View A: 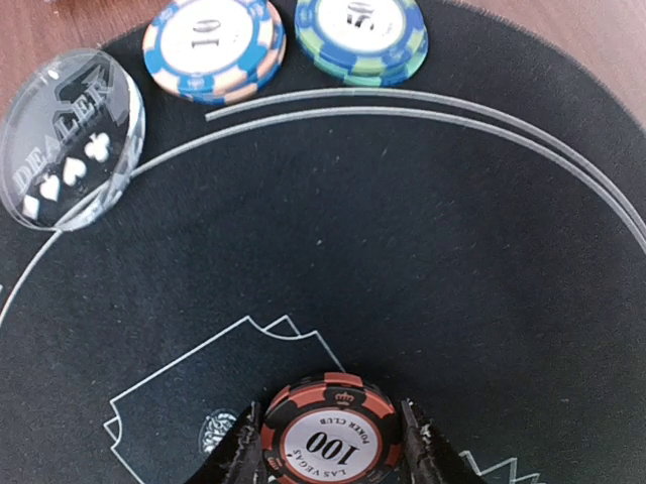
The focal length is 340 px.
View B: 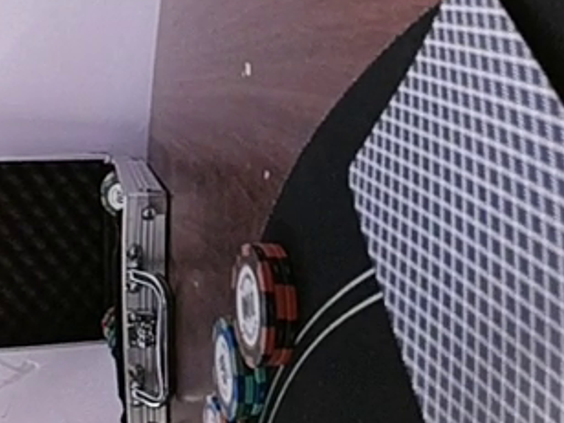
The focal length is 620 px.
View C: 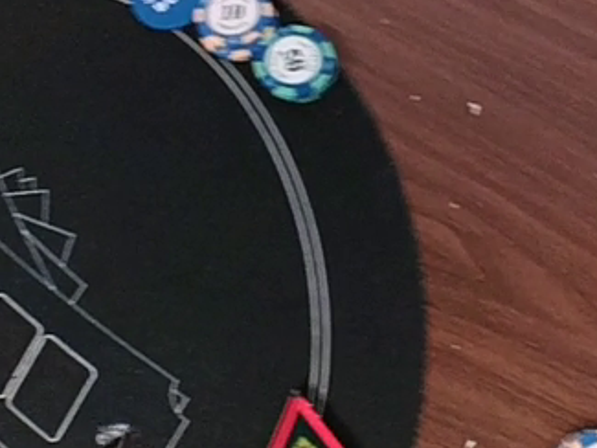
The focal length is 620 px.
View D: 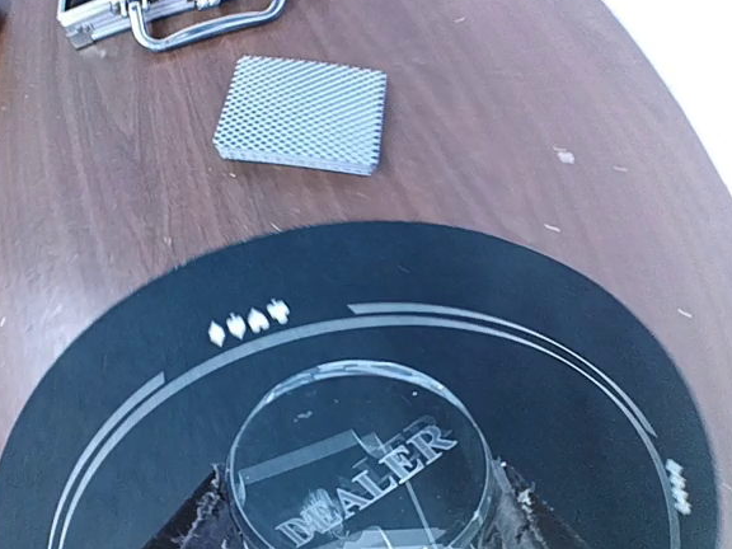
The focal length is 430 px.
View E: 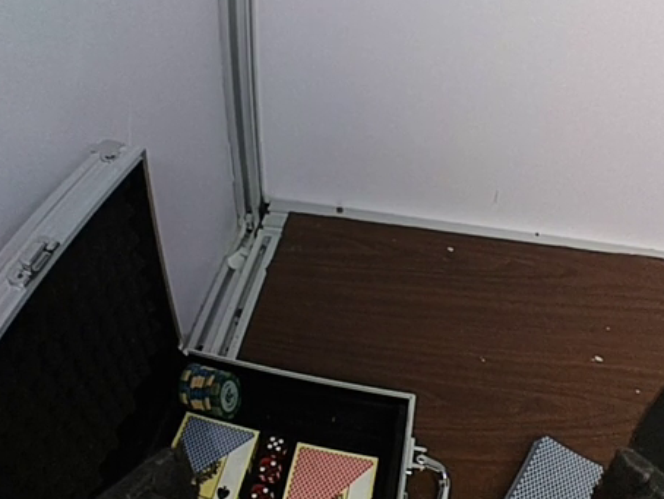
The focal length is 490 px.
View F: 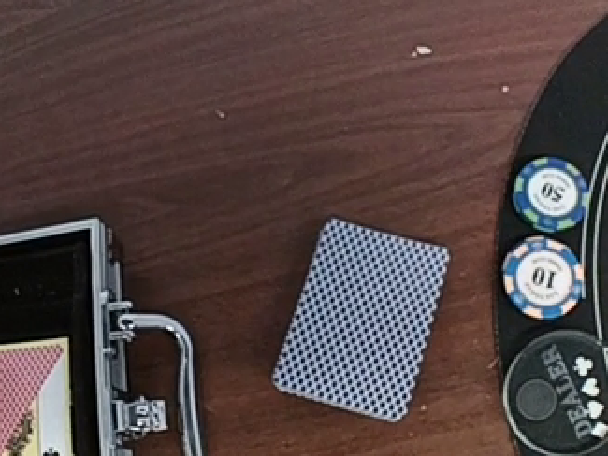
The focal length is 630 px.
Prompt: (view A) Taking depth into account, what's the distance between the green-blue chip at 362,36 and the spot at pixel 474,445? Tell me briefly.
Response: Close to 14.1 cm.

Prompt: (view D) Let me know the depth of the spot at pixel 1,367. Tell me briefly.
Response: About 17.7 cm from the camera.

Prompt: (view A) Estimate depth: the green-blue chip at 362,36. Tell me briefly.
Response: Estimated at 8.9 cm.

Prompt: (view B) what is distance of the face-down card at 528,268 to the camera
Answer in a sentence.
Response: It's about 8.6 cm away.

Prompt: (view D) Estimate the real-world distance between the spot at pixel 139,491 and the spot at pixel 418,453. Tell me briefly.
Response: Somewhere around 14.1 cm.

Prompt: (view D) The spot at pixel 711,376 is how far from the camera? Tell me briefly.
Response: 23.3 cm, roughly.

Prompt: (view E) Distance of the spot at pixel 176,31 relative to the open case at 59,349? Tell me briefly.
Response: Roughly 28.6 cm in a straight line.

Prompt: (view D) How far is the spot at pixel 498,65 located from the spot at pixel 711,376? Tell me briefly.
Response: 26.9 cm or so.

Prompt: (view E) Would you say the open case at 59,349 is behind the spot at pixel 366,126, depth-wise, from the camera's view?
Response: no

